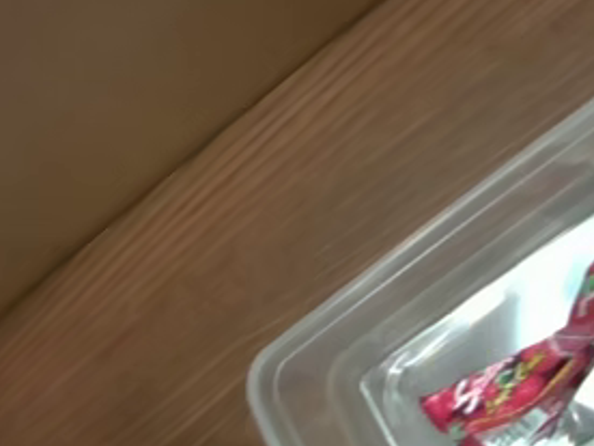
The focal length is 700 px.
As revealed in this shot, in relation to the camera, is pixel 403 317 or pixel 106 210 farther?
pixel 106 210

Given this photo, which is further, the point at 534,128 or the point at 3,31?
the point at 534,128

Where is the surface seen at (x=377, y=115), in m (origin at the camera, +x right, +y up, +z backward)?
(0.051, 0.066, -0.434)

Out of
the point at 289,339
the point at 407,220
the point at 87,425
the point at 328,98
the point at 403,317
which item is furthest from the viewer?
the point at 87,425

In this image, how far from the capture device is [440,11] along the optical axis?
0.429 meters

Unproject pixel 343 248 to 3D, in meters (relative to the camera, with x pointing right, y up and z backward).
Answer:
(0.029, -0.016, -0.426)

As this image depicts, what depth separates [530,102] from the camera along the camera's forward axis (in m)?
0.390

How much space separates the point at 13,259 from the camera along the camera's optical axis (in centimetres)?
50.1

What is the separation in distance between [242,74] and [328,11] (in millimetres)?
65

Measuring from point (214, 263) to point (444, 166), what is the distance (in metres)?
0.165

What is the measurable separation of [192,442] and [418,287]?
196mm

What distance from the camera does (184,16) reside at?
15.52 inches

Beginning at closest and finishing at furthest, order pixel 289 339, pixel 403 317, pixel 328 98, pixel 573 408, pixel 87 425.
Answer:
pixel 289 339
pixel 573 408
pixel 403 317
pixel 328 98
pixel 87 425

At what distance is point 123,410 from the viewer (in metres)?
0.479

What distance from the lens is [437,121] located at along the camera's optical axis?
1.358 feet

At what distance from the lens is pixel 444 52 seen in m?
0.422

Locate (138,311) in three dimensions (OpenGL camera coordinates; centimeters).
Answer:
(-10.6, -6.1, -49.0)

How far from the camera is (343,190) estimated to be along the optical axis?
0.434 metres

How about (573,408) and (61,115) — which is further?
(61,115)

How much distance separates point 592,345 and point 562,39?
0.582 feet

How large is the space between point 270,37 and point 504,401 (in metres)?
0.254

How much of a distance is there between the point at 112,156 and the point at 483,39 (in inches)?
9.40

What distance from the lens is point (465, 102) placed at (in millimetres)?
408
